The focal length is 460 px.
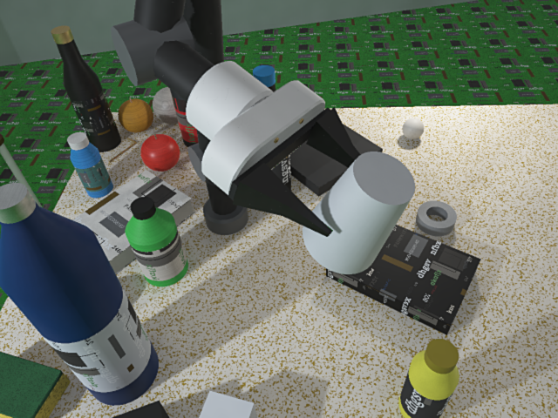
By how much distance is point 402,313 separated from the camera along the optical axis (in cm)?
62.2

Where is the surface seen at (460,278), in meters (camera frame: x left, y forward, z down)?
(-0.246, 0.628, 0.094)

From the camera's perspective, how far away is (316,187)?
77.6 cm

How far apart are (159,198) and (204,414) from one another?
36.7 centimetres

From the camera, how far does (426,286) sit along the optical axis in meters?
0.622

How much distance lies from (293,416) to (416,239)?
302 millimetres

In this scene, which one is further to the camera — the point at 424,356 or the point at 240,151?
the point at 424,356

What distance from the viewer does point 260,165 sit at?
14.24 inches

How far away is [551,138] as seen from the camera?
0.858 metres

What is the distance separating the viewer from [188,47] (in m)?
0.404

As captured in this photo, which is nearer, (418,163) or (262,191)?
(262,191)

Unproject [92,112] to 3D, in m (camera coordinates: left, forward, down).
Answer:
(0.335, 0.837, -0.174)

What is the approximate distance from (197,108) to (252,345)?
0.344m

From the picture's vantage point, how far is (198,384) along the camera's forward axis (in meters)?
0.570

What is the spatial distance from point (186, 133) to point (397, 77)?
215.2 cm

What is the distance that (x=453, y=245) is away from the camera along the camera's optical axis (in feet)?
2.290

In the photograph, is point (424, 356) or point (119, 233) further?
point (119, 233)
